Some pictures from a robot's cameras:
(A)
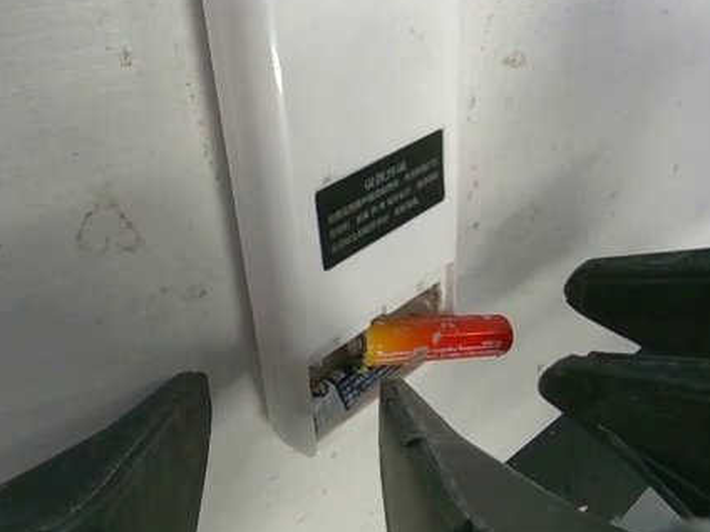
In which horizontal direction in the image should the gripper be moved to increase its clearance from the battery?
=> left
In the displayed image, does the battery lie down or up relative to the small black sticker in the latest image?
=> down
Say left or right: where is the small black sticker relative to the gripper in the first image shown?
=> right
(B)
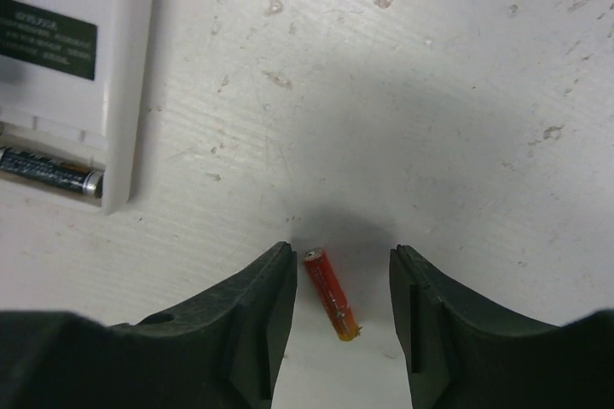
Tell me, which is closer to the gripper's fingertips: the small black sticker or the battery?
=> the battery
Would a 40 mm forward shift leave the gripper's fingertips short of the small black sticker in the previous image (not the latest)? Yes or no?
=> no
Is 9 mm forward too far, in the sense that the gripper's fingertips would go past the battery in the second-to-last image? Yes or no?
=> no
